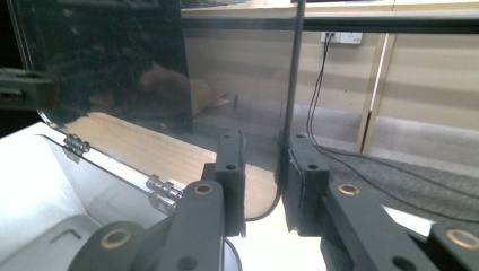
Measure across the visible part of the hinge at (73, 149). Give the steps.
Real span ~ 1.6 cm
Endpoints: (69, 157), (80, 138)
Apparent span = sqrt((80 - 69)**2 + (157 - 138)**2) = 22 px
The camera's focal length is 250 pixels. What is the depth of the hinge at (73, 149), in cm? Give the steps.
Distance = focal length * real span / apparent span = 250 * 1.6 / 22 = 18.2 cm
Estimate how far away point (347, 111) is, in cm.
124.4
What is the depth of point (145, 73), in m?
0.15
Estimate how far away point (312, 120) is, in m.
1.54
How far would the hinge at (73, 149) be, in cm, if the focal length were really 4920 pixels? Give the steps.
Distance = focal length * real span / apparent span = 4920 * 1.6 / 22 = 357.8 cm
